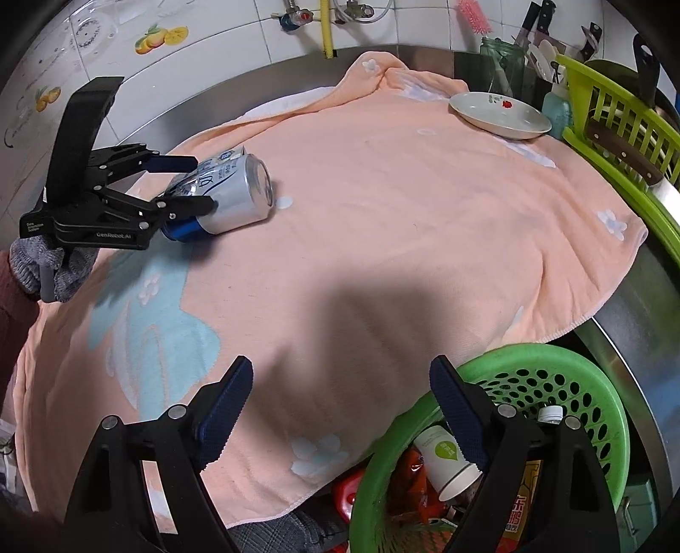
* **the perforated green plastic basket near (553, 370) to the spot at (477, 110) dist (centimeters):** 41
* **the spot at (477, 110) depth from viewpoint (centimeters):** 32
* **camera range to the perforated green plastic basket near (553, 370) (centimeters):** 17
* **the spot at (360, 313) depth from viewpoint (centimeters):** 17
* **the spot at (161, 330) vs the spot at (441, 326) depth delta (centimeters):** 3
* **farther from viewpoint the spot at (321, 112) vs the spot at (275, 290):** spot at (321, 112)
